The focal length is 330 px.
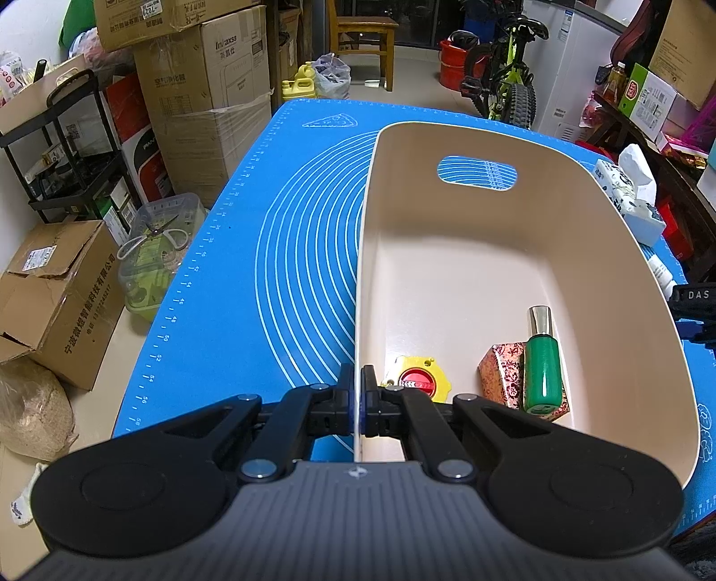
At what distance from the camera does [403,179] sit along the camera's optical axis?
0.293 metres

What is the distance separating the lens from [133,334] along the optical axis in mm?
747

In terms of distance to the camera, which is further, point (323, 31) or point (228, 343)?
point (323, 31)

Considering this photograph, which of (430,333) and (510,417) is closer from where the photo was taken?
(510,417)

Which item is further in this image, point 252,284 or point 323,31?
point 323,31

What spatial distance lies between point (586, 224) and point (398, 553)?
1.003 feet

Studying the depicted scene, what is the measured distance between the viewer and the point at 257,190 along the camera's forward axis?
38.2 centimetres

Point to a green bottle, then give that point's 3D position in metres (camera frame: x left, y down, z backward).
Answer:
[543, 373], at (-0.119, 0.053, -0.188)

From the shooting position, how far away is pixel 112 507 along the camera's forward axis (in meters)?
0.038

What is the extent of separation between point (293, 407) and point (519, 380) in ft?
0.586

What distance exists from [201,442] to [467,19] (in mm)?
2687

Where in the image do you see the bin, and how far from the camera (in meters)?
[492, 267], 0.319 meters

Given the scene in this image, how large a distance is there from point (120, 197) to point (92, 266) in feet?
0.887

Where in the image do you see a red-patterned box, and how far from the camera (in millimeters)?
(500, 373), 211 millimeters

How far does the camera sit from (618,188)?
360mm

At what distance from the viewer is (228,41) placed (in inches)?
26.00

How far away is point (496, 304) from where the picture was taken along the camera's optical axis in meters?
0.293

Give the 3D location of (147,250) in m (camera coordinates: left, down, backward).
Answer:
(0.530, -0.103, -0.711)

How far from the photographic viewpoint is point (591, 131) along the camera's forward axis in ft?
3.365

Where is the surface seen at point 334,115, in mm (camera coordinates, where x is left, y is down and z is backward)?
(42, -299, -511)
